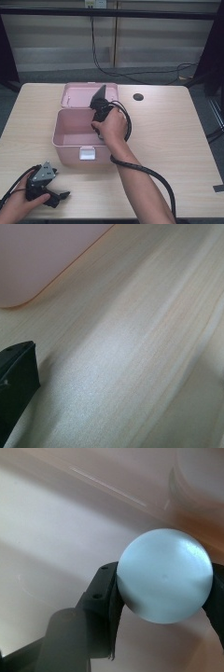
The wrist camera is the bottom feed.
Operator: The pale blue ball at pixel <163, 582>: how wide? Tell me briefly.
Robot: Just about 3.8 cm.
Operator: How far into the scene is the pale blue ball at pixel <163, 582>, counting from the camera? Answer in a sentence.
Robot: It's about 8.5 cm away.
